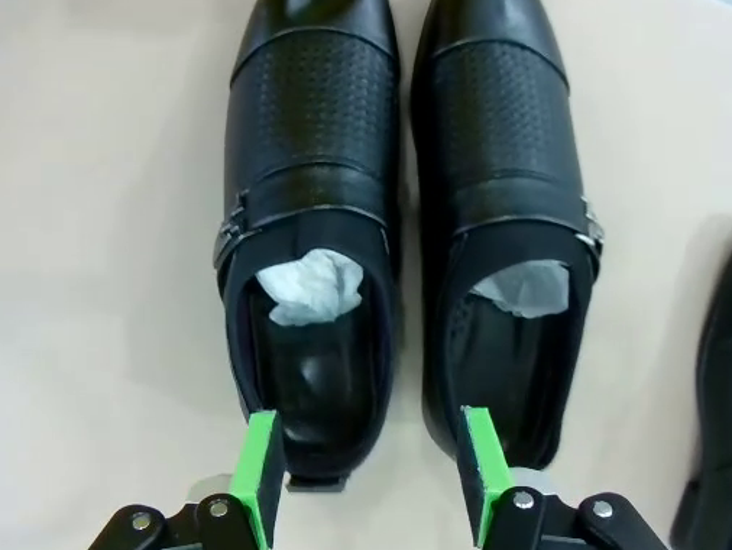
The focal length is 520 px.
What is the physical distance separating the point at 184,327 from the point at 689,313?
32.2 centimetres

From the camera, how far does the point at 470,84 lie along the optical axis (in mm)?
228

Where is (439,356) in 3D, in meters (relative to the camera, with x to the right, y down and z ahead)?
(0.030, 0.033, 0.212)

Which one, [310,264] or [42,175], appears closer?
[310,264]

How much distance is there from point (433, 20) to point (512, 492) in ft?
0.749

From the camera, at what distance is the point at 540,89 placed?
0.229 metres

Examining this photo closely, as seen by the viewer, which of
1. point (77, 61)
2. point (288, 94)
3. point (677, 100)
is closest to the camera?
point (288, 94)

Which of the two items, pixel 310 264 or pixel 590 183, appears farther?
pixel 590 183

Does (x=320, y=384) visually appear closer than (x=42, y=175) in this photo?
Yes

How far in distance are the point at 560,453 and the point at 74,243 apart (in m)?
0.333

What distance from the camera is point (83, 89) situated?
0.264 meters

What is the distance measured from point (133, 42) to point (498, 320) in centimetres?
25.6

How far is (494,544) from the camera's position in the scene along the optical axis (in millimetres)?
86

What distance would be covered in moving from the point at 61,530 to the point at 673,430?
454 millimetres

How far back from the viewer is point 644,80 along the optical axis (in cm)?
27.9

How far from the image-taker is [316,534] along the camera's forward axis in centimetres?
31.7

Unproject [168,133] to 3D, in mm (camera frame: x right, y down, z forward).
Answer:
(-110, -79, 272)

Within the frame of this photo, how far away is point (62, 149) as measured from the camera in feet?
0.884

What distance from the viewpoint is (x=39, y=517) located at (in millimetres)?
308

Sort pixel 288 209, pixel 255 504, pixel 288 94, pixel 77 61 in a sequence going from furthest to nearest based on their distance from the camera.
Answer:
pixel 77 61, pixel 288 94, pixel 288 209, pixel 255 504

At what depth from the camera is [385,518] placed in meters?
0.317

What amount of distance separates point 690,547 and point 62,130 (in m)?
0.516

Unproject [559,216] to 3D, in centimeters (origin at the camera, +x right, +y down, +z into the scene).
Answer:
(7.8, -2.4, 20.2)
